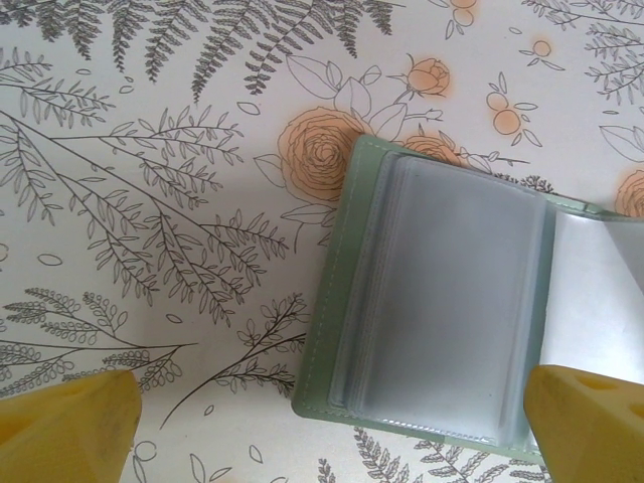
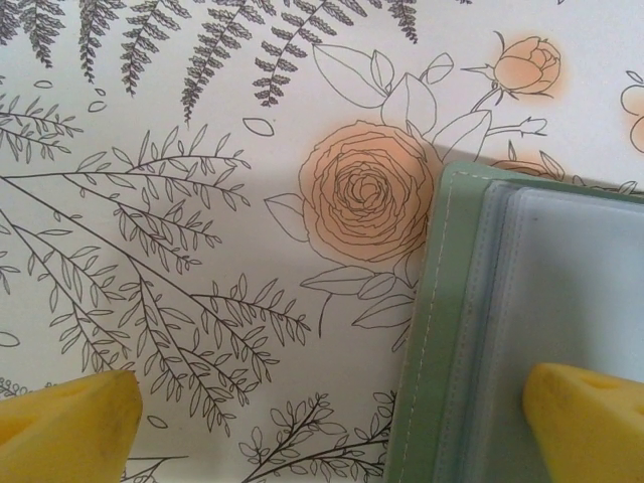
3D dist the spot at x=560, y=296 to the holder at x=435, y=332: 31 mm
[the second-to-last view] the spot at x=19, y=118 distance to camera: 142 mm
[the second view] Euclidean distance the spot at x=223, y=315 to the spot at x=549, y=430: 82 mm
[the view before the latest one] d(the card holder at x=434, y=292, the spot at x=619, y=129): 122 mm
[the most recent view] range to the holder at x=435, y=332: 95 mm
